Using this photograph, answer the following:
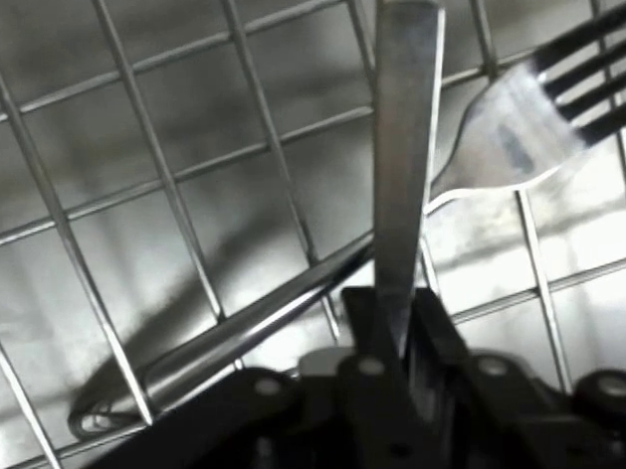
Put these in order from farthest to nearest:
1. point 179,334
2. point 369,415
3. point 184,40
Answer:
point 179,334
point 184,40
point 369,415

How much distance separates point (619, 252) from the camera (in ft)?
0.682

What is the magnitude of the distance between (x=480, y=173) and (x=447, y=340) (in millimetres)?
48

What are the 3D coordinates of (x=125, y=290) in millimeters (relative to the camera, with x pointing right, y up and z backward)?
(-49, -15, -188)

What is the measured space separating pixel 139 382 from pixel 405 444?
102 millimetres

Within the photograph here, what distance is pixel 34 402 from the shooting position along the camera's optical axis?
7.55 inches

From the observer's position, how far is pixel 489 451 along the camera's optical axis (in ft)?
0.373

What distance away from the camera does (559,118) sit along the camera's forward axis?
173mm

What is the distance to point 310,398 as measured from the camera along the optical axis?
0.125 metres

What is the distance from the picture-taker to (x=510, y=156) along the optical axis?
0.172 m

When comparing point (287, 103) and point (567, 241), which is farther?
point (567, 241)

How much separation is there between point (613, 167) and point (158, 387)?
0.134 metres

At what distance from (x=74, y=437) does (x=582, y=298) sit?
0.479 ft

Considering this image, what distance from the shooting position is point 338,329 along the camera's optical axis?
7.76 inches

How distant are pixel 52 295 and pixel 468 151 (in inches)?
4.32

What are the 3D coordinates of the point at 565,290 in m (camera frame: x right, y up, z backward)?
(0.069, -0.016, -0.208)

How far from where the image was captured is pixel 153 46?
17.1 cm

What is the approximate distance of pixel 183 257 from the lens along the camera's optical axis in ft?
0.617

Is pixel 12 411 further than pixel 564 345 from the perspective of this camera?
No

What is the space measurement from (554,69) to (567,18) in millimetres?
15

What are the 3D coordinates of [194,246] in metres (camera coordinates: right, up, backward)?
(-0.029, -0.003, -0.177)

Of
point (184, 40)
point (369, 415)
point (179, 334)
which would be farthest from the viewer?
point (179, 334)
